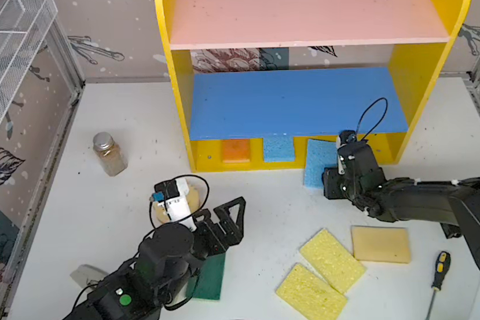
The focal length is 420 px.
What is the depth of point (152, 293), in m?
0.576
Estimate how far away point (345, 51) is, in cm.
122.2
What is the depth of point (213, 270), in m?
0.863
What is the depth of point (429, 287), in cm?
85.4
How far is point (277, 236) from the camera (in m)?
0.924
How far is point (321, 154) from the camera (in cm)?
103.0
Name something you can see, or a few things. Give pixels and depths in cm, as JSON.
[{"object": "orange rectangular sponge", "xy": [234, 152], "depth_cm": 104.5}, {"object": "yellow sponge", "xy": [316, 300], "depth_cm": 82.7}, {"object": "glass spice jar silver lid", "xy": [113, 158], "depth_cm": 98.3}, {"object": "yellow sponge", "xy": [326, 253], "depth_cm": 88.8}]
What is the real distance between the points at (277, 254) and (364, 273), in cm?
18.5
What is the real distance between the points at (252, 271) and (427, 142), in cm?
56.0
